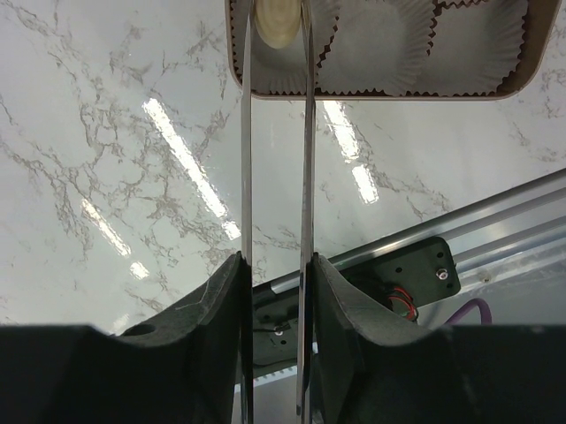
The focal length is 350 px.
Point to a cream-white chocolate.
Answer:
(279,21)

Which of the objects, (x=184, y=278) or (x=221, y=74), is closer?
(x=221, y=74)

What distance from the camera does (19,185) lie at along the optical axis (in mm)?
300

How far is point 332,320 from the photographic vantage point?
8.7cm

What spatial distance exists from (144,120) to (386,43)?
0.627 ft

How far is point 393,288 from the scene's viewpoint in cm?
34.1

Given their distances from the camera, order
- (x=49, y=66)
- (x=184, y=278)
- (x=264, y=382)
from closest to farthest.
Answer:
(x=49, y=66), (x=184, y=278), (x=264, y=382)

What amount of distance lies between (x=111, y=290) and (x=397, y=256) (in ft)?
0.94

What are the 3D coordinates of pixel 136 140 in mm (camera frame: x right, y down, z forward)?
(-119, -59, 282)

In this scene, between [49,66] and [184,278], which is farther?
[184,278]

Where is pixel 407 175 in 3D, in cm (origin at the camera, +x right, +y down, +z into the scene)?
(10.8, -3.2, 29.5)

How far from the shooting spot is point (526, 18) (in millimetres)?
214

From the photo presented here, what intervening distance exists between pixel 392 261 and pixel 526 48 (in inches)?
7.61

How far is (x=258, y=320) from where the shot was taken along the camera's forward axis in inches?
14.24

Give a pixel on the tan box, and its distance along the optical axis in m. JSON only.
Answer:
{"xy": [398, 94], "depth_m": 0.228}

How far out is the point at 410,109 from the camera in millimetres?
270

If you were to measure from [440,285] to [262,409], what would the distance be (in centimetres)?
27.4

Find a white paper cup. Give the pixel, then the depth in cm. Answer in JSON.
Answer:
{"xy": [371, 45], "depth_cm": 24.4}

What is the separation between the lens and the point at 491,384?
0.101 feet

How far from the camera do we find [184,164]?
291mm
